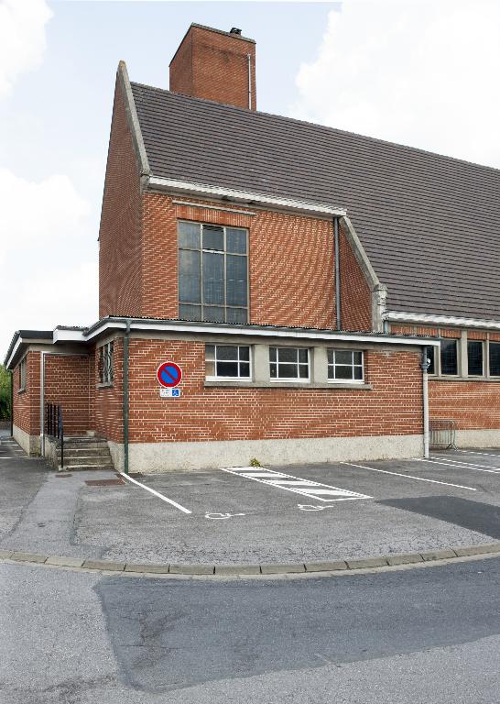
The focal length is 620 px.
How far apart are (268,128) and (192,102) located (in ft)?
11.4

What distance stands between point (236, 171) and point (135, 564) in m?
18.4

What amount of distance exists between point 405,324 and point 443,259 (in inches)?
191

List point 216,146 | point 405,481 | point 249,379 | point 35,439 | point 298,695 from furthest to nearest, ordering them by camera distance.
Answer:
point 216,146 > point 35,439 > point 249,379 > point 405,481 > point 298,695

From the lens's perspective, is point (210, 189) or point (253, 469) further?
point (210, 189)

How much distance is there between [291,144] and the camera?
26.5m

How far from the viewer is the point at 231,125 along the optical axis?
83.6 ft

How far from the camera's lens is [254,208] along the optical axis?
2180 cm

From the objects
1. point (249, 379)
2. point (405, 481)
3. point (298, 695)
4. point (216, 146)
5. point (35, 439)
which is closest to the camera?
point (298, 695)

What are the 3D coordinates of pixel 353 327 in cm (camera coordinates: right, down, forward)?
(375, -88, 2252)

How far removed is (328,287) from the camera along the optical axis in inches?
912

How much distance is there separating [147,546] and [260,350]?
9166 mm

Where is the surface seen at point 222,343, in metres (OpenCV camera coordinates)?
(-0.70, -0.23, 16.03)

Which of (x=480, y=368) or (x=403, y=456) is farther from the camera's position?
(x=480, y=368)

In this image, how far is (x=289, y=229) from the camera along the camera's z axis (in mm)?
22547

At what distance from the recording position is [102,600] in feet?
19.0

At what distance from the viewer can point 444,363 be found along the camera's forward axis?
22859 mm

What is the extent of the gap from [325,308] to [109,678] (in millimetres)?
19603

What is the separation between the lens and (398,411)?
18281 millimetres

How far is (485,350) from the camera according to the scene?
23812 millimetres

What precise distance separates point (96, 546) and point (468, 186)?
1103 inches

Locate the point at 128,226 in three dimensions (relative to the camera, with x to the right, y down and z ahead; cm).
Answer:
(-429, -442, 2188)
